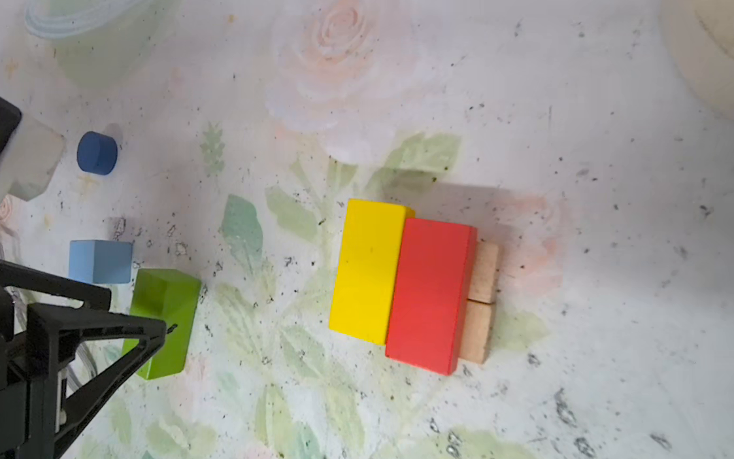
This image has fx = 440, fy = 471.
Q1. Find the depth of the red bar located at (430,295).
a) 0.271 metres
b) 0.136 metres
c) 0.192 metres
d) 0.383 metres
A1. c

Q2. am i right that the spot at (672,42) is further from camera than the spot at (140,103)
a) Yes
b) No
A2. b

Q3. Estimate the real-world distance between the red bar located at (430,295) and the spot at (469,65).
a) 0.110 metres
b) 0.055 metres
A3. a

Q4. So how far away from us is the spot at (688,306) in this picture?
a) 0.181 metres
b) 0.105 metres
c) 0.312 metres
A4. a

Q5. From this vantage point, how far off is the spot at (539,438)?
a) 0.367 metres
b) 1.273 metres
c) 0.197 metres
d) 0.684 metres
A5. c

Q6. I'd like to know the distance between the spot at (539,438) and the spot at (688,306).
a) 0.122 metres
b) 0.077 metres
c) 0.031 metres
d) 0.049 metres
A6. b

Q7. I want to know how far the spot at (469,65) is from the camera.
a) 0.225 metres
b) 0.423 metres
c) 0.795 metres
A7. a

